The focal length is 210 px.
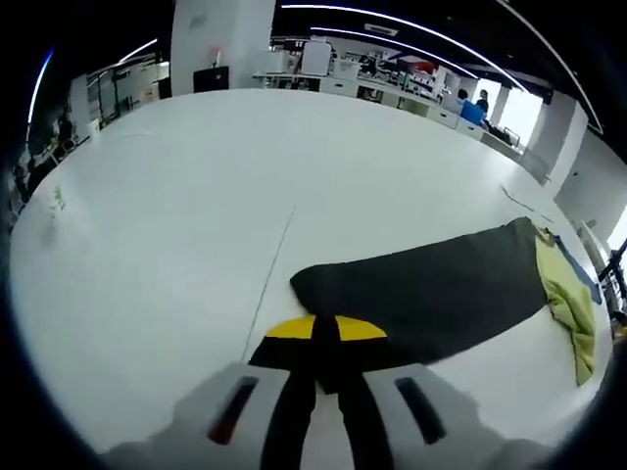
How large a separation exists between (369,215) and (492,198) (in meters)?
0.298

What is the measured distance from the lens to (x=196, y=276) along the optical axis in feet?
0.428

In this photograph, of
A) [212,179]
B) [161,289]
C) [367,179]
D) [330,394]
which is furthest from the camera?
[367,179]

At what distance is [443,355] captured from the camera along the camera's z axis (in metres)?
0.107

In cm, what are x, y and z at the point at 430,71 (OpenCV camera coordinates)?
(314.7, -464.1, 407.7)

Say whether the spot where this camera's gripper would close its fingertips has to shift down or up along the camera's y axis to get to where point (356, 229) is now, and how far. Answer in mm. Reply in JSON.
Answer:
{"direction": "up", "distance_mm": 51}

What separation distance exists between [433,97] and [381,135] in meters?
5.582

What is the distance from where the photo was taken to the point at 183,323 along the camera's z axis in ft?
0.341

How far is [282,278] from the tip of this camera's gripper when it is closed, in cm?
3.5

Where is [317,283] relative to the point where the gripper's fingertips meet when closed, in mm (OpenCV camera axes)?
(-1, -14, 13)

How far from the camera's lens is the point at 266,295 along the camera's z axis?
0.428ft

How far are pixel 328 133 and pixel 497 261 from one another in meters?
0.346

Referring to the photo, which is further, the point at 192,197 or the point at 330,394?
the point at 192,197

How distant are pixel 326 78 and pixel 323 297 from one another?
211.6 cm

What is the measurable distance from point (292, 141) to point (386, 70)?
575.3 centimetres

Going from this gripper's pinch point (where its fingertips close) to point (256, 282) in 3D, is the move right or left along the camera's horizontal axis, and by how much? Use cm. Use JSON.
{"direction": "left", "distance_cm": 4.4}

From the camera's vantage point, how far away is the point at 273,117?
417mm

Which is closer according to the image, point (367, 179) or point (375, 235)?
point (375, 235)

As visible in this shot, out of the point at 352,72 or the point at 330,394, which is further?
the point at 352,72

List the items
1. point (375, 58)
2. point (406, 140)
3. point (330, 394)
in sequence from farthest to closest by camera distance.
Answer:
point (375, 58)
point (406, 140)
point (330, 394)

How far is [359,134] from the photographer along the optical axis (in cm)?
38.1

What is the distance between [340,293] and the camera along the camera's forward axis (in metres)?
0.135

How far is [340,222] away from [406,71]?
5.903 meters

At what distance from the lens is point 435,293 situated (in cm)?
13.9

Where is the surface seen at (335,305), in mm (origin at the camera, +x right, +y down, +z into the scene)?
(8, 49, 128)

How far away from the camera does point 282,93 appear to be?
0.690 metres

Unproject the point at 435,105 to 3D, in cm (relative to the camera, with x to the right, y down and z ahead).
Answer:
(130.7, -145.6, 181.3)
